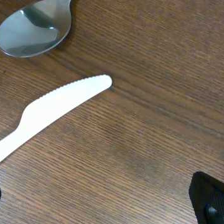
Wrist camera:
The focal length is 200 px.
The gap from the gripper tips to the plastic knife at (x=21, y=134) is around 3 inches.
